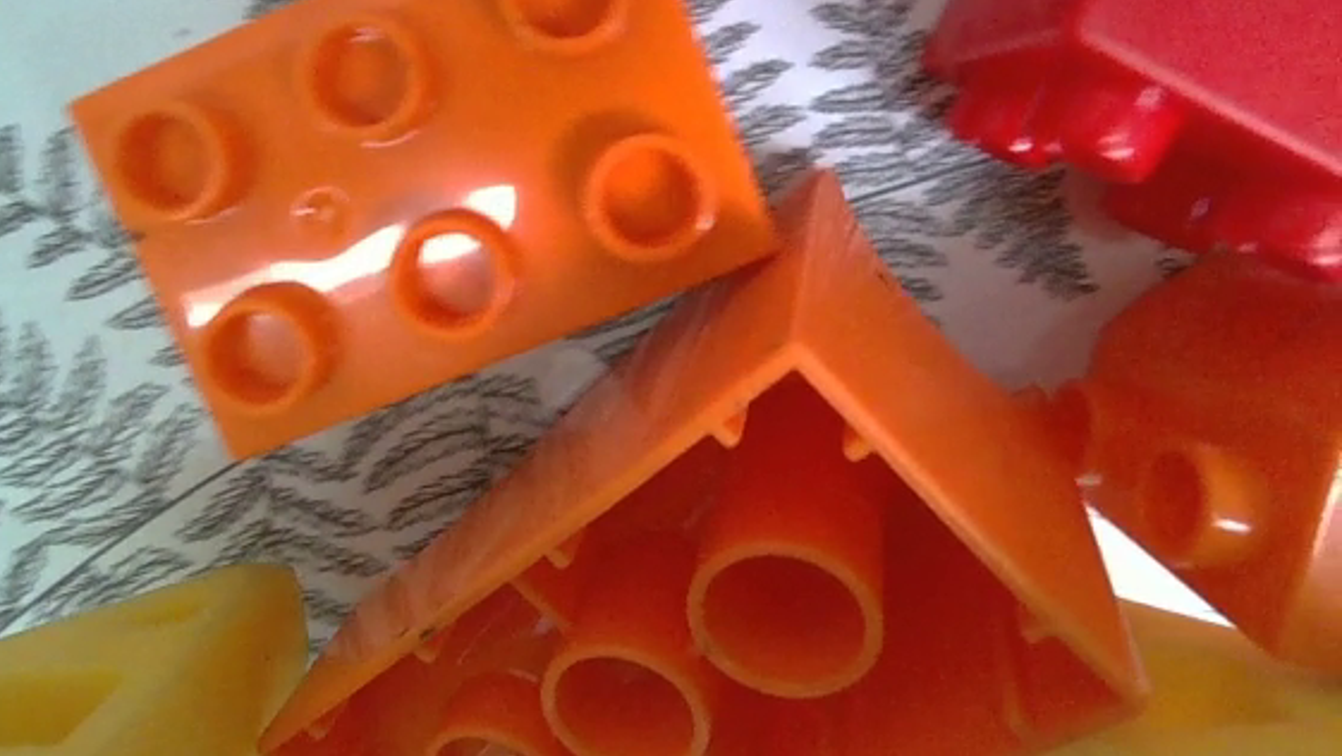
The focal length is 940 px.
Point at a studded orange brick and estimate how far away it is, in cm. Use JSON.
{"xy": [436, 168], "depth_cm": 7.1}
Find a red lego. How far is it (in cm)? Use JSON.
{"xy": [1142, 25], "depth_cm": 5.6}
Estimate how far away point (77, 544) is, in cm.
9.8
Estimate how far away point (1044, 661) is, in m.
0.066
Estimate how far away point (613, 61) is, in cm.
6.9
